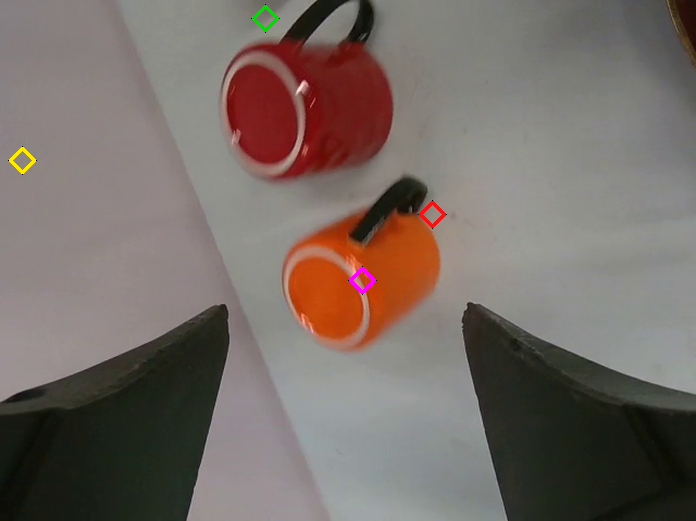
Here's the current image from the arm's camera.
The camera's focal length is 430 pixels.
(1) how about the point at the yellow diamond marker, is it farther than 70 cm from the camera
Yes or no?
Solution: no
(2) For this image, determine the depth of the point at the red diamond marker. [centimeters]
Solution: about 30.4 cm
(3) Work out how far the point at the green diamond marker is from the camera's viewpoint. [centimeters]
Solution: about 33.0 cm
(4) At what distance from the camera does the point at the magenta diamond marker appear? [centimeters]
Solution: about 25.2 cm
